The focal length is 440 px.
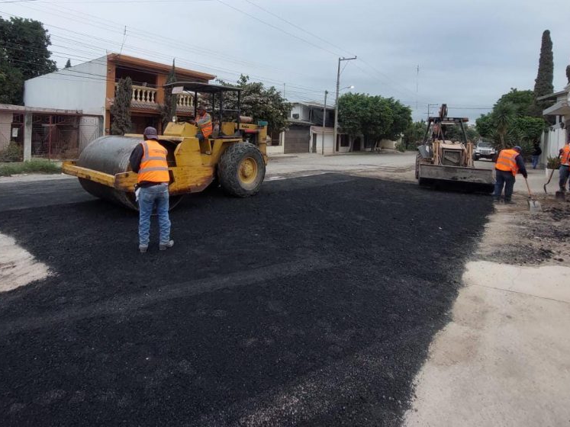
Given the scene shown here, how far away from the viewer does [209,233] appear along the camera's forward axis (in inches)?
255

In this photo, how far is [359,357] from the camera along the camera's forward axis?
338 centimetres

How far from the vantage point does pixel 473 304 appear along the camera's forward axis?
4.50 metres

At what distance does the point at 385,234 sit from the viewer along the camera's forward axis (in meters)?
6.96

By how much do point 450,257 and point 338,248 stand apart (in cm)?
155

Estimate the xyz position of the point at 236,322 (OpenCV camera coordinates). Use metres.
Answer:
(-0.42, 0.94, 3.80)

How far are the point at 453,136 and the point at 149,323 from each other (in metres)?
13.2

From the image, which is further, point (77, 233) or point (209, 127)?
point (209, 127)

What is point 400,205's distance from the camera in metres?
9.49

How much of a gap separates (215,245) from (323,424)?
3.62m

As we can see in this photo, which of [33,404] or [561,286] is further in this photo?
[561,286]

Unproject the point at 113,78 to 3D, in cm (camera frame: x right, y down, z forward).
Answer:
(-875, -691, 2245)

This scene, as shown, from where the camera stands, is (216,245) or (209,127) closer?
(216,245)

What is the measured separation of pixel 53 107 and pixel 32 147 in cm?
668

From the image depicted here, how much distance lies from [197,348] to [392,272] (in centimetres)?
274

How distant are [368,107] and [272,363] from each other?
43.3m

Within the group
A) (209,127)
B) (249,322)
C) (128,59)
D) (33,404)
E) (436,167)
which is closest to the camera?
(33,404)

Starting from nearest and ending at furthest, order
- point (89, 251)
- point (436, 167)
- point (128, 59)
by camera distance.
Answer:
point (89, 251) → point (436, 167) → point (128, 59)

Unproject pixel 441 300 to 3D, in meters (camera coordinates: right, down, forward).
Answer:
(1.63, 0.90, 4.55)

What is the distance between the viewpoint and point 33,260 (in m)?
5.19

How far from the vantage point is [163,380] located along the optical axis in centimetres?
299

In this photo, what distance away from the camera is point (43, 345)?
132 inches

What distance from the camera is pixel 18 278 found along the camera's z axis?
468 cm
